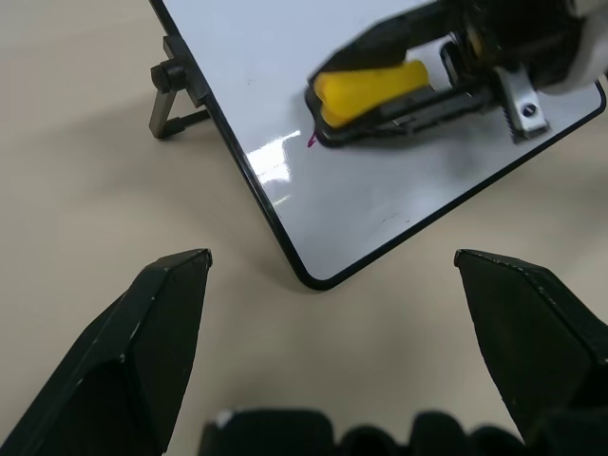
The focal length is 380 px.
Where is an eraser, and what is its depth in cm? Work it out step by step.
Location: (370, 84)
Opposite edges: (321, 105), (415, 60)
Size in pixels = sqrt((415 - 321)**2 + (105 - 60)**2) = 104 px
Real size ~ 4.9 cm
Distance from the camera = focal length * real size / size in pixels = 380 * 4.9 / 104 = 17.9 cm
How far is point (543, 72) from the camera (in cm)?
16.0
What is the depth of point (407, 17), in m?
0.166
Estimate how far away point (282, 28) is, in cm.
18.3
